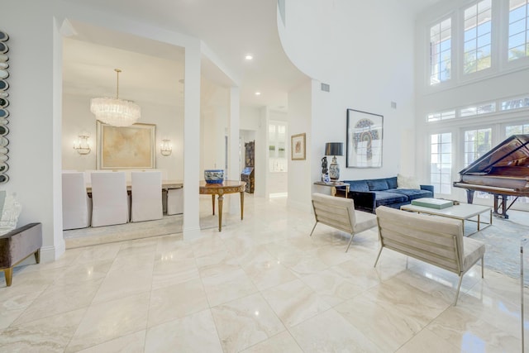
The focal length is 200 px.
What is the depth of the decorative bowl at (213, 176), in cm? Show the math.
Edges: (204, 176), (224, 176)
Physical size ≈ 34.4 cm
Size in the image = 224 - 204 = 20 px
Distance from the camera = focal length × physical size / size in the image = 200 × 34.4 / 20 = 344.0 cm
